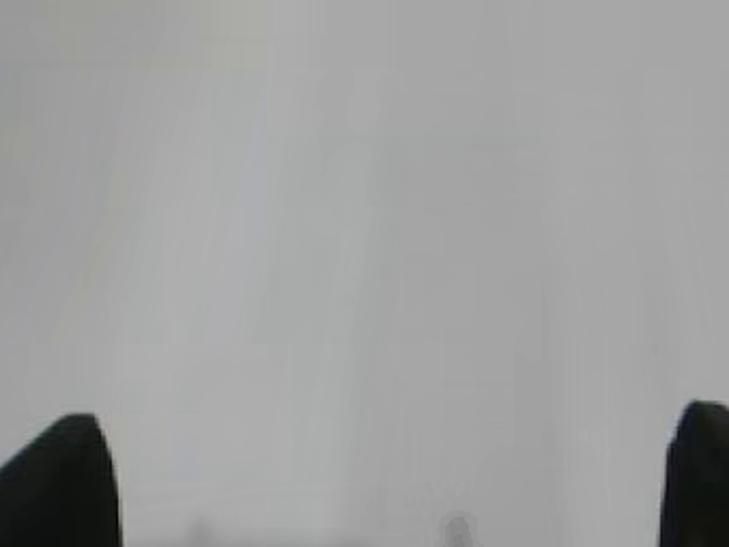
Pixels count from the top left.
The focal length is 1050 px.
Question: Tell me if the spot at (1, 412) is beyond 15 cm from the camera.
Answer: Yes

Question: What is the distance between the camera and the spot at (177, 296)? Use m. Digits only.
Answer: 0.317

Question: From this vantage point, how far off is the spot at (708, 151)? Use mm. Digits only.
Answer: 358

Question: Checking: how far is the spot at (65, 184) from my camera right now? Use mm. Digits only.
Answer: 340

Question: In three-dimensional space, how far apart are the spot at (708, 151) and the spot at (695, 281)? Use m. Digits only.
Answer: 0.056

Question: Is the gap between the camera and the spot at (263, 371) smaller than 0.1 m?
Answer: No

